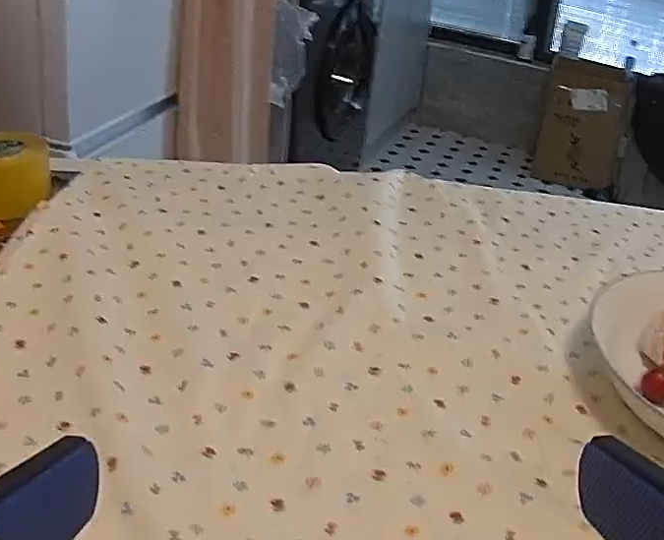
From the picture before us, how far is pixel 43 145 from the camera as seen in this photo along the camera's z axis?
57.7cm

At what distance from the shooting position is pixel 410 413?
1.342 ft

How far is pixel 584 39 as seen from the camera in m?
2.707

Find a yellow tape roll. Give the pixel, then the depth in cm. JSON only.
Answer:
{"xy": [5, 174], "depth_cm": 54.6}

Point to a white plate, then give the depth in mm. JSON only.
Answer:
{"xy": [626, 305], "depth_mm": 480}

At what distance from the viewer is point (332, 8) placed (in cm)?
186.1

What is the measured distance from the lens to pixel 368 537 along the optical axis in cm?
33.0

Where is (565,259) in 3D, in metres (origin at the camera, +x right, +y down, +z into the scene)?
(0.194, -0.009, 0.591)

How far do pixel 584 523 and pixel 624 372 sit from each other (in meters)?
0.131

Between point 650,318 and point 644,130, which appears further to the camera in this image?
point 644,130

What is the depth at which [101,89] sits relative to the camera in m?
1.109

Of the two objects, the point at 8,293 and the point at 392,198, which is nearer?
the point at 8,293

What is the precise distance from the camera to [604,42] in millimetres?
2723

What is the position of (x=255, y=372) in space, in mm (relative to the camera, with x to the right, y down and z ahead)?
(-45, 60, 425)

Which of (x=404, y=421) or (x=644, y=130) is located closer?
(x=404, y=421)

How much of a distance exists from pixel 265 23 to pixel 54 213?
38.59 inches

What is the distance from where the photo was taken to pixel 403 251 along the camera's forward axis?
0.576 m

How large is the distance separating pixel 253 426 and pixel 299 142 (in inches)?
62.66

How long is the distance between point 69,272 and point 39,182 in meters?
0.141
